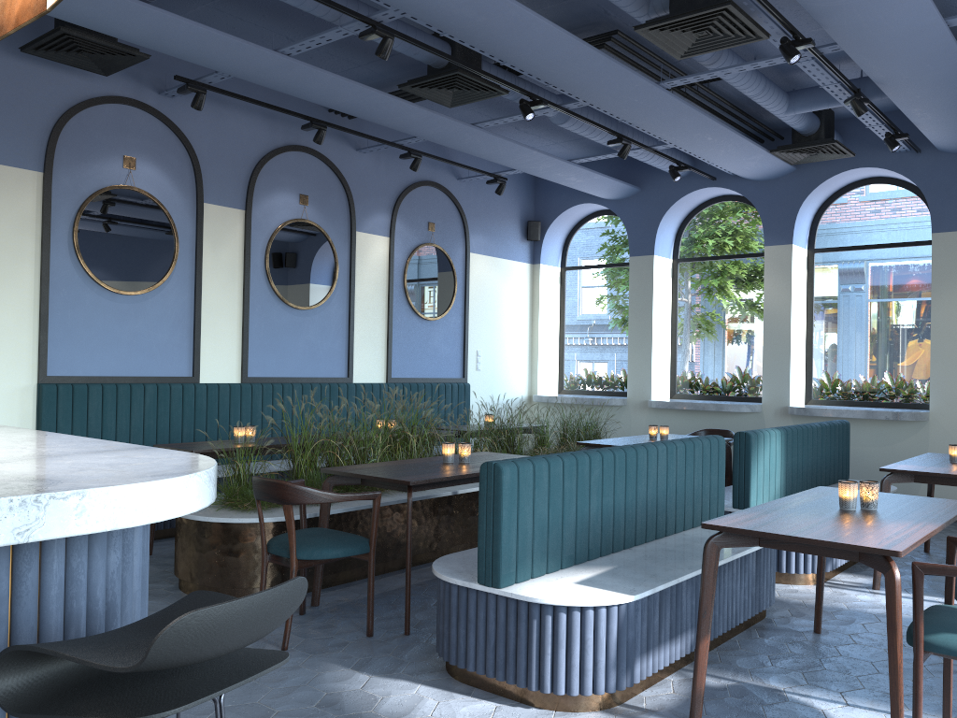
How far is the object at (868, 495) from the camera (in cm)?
355.8
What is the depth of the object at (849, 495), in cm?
354.4
